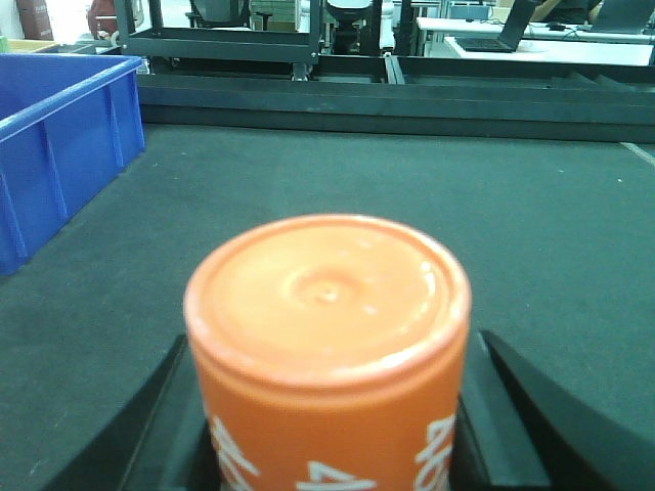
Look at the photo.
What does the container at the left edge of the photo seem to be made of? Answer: It seems to be made of plastic.
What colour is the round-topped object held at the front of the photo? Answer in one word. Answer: Orange
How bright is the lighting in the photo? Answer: The scene is well lit, with bright light in the background and glossy highlights on the object in front.
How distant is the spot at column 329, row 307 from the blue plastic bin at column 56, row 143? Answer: 70.7 cm
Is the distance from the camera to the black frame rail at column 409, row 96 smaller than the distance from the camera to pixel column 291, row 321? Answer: nope
